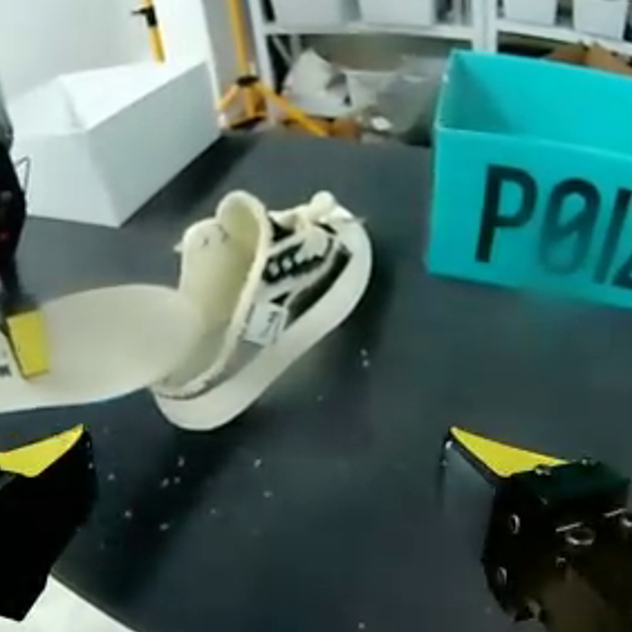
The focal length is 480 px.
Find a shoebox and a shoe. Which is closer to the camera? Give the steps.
Shoebox: pixel (590, 184), depth ≈ 32.3 cm
Shoe: pixel (276, 281), depth ≈ 35.8 cm
Compare the depths: 32.3 < 35.8
Closer: shoebox
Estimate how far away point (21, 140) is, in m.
0.57
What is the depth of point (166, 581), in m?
0.26
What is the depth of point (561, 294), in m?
0.40
